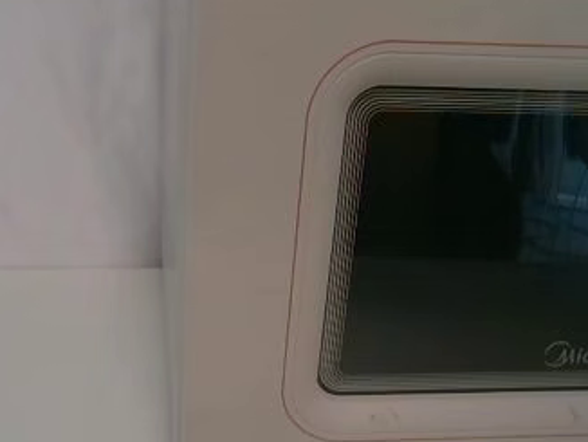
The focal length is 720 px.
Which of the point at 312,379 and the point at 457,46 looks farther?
the point at 312,379

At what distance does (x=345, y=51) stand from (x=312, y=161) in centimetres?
3.8

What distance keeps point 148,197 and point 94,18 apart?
0.14 metres

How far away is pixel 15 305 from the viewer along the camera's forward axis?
48.2 cm

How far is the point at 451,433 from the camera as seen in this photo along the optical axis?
308 mm

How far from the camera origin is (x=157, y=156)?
1.772 feet

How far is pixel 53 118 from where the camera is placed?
50.9cm

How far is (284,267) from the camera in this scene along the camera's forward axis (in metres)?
0.26

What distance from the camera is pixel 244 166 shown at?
9.66 inches

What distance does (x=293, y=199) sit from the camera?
0.25 m

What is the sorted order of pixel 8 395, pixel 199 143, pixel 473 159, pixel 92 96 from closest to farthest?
pixel 199 143 < pixel 473 159 < pixel 8 395 < pixel 92 96

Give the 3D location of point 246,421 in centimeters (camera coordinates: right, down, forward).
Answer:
(-2.0, 8.1, 28.7)

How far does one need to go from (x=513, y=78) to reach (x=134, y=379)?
0.901 feet

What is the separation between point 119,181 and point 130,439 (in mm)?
232

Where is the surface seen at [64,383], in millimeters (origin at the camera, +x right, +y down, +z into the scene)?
(-135, 96, 405)

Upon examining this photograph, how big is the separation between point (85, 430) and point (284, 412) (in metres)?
0.14

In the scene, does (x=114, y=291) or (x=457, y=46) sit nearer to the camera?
(x=457, y=46)

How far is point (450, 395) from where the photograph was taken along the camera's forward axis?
30.6cm

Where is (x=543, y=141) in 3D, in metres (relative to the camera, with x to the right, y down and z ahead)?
(0.089, -0.028, 0.271)

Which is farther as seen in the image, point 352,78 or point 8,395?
point 8,395

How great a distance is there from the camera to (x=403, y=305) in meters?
0.29

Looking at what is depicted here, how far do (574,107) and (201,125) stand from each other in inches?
5.20

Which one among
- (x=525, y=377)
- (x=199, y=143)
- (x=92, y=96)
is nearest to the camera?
(x=199, y=143)
